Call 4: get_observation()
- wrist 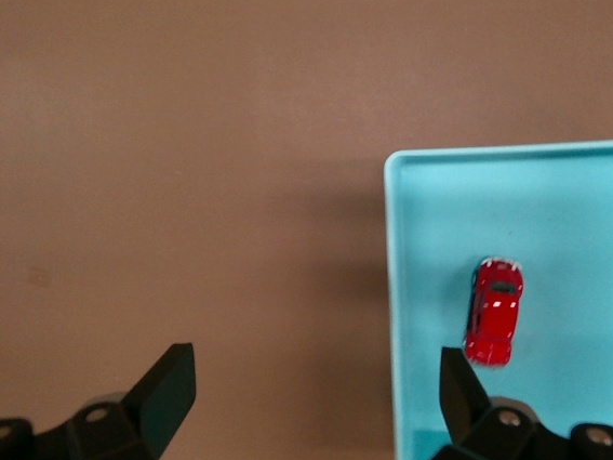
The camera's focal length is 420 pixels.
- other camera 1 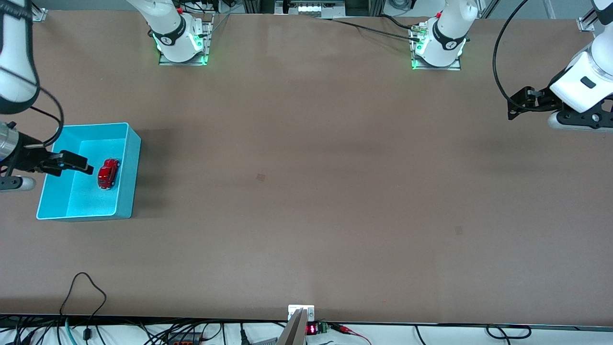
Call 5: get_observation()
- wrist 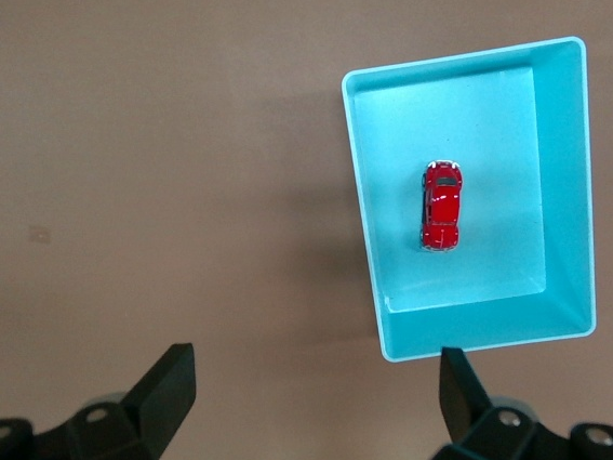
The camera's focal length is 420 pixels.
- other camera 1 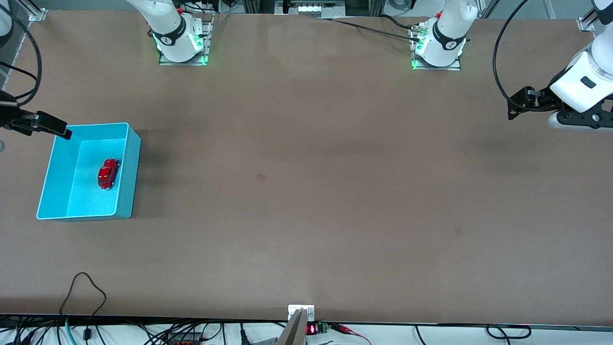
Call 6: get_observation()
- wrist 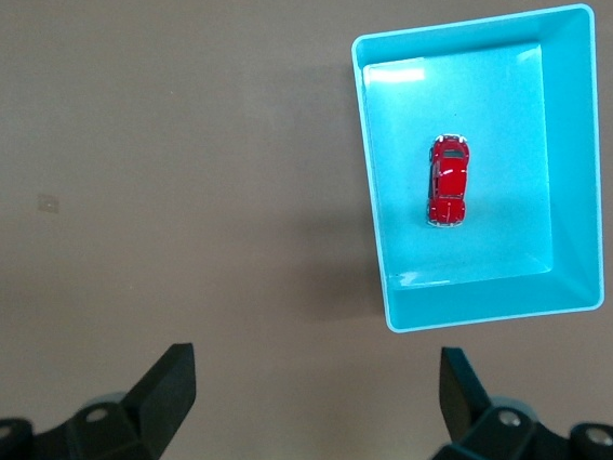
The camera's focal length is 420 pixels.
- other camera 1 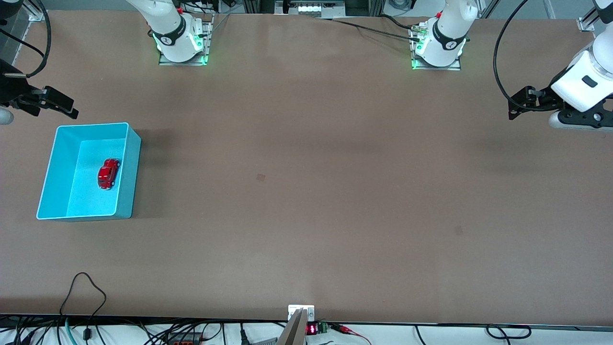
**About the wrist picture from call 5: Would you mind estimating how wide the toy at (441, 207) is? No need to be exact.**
0.04 metres

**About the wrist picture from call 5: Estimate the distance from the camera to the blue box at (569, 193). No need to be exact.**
0.47 metres

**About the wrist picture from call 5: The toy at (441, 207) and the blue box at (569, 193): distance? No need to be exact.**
0.14 metres

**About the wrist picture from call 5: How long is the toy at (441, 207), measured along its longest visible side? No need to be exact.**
0.11 metres

